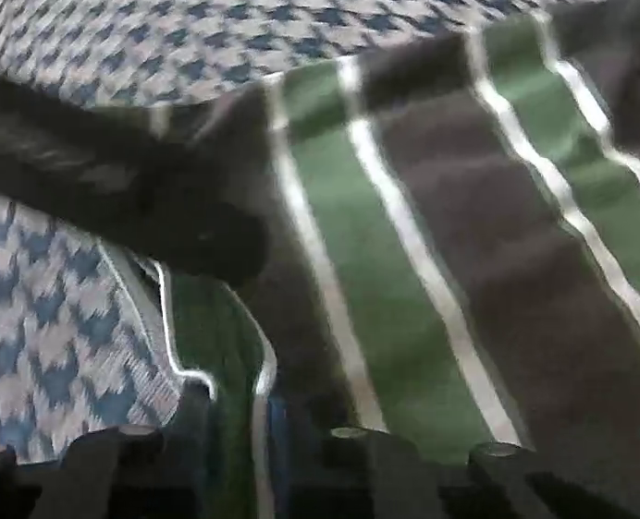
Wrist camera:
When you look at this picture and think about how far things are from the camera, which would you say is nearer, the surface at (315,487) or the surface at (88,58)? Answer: The surface at (315,487)
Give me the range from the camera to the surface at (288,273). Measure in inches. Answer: 8.3 inches
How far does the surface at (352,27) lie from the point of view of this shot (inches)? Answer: 11.8 inches
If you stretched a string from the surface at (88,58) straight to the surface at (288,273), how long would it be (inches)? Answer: 7.9 inches
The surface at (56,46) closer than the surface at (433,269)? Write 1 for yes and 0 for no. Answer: 0
